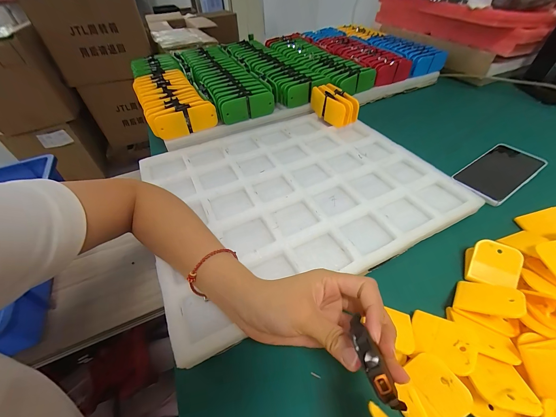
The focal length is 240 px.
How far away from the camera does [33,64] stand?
1.118 meters

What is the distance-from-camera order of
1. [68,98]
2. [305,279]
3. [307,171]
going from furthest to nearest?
[68,98], [307,171], [305,279]

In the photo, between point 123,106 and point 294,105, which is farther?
point 123,106

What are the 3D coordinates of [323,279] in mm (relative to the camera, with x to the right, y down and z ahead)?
(39, 60, 204)

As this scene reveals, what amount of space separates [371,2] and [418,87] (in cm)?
51.8

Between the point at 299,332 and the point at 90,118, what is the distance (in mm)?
1713

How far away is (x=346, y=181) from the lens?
0.389 m

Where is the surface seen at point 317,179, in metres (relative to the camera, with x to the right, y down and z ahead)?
(0.064, -0.047, 0.387)

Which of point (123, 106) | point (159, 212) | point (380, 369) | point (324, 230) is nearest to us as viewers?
point (380, 369)

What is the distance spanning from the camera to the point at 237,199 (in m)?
0.363

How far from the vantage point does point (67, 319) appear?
37.1 cm

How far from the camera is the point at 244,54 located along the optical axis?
0.666 meters

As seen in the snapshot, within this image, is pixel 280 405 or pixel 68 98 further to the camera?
pixel 68 98

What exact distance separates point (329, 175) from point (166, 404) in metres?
0.453

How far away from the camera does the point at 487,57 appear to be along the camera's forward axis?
612mm

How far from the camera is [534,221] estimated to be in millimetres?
331

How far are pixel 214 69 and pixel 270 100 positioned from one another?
0.217 m

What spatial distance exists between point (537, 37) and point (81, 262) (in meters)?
1.109

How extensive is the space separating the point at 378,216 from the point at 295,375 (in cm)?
21.9

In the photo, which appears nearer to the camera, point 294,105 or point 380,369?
point 380,369

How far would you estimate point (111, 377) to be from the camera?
1.863 feet

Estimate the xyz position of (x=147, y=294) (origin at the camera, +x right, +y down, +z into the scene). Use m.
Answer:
(-0.212, 0.141, 0.392)

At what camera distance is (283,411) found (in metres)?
0.231
